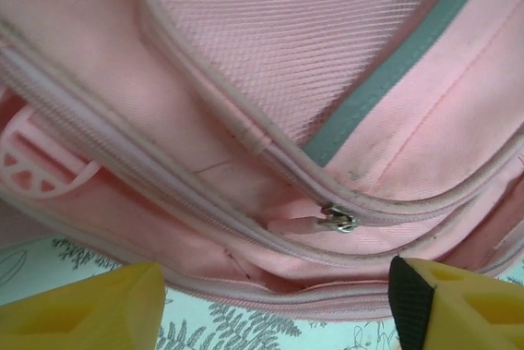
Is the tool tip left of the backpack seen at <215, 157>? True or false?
false

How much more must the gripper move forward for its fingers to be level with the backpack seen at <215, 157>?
3.2 cm

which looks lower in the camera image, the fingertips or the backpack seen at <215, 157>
the fingertips

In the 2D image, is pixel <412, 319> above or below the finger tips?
below

